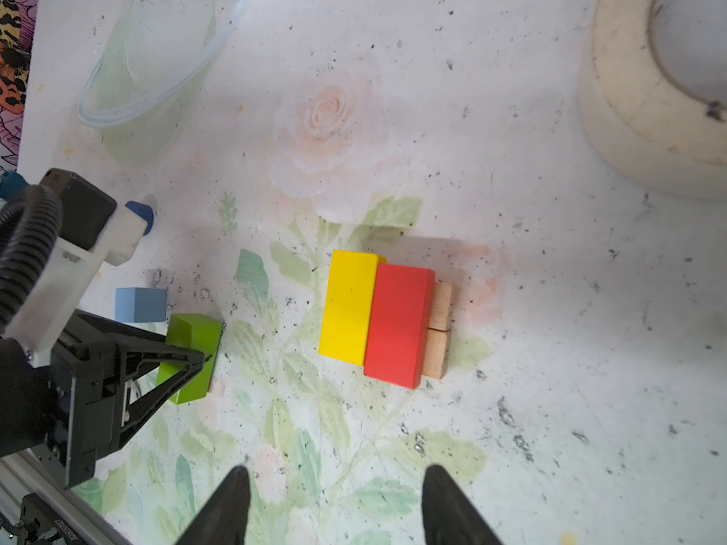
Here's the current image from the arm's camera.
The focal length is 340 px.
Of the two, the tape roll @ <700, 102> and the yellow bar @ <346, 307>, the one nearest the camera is the tape roll.
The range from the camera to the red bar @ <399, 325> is 184 mm.
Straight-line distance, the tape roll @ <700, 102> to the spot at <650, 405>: 118 mm.
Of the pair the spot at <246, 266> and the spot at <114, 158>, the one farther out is the spot at <114, 158>.
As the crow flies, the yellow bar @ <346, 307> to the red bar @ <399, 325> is 33 mm.
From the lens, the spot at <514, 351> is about 187 mm away.
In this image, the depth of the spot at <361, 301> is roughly 194 mm.
